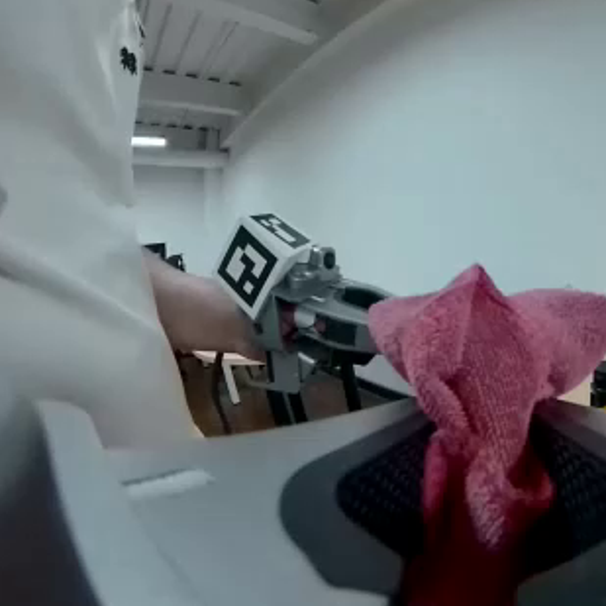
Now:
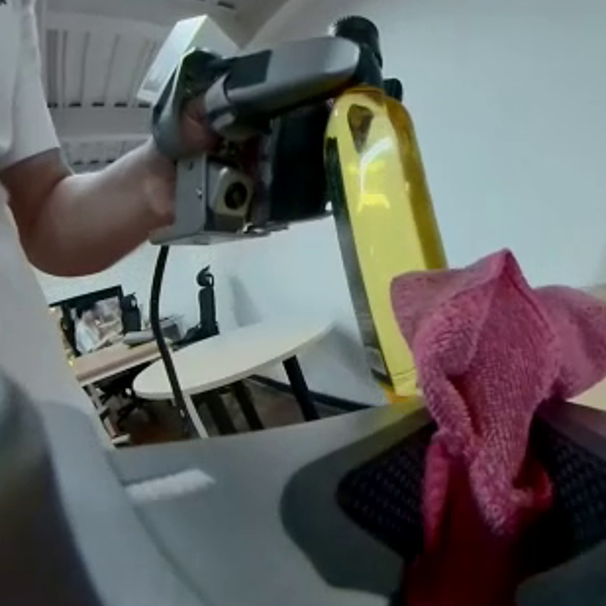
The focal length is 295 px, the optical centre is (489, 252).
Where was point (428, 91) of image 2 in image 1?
[502, 113]
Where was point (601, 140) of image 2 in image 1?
out of view
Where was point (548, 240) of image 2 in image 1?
[602, 270]
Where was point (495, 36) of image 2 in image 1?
[578, 78]
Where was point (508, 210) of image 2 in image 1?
[570, 239]
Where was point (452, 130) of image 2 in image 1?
[527, 158]
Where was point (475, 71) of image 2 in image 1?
[556, 108]
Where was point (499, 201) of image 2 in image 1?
[563, 229]
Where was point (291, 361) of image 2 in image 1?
hidden
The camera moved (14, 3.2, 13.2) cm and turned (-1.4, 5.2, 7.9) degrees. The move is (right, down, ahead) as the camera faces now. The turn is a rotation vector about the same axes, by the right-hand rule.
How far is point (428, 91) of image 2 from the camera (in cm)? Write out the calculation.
Same point in image 1: (502, 113)
Lens distortion: too large to triangulate
Depth ≈ 111.7 cm
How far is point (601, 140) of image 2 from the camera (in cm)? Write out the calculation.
Same point in image 1: out of view, so can't triangulate
Depth ≈ 91.4 cm
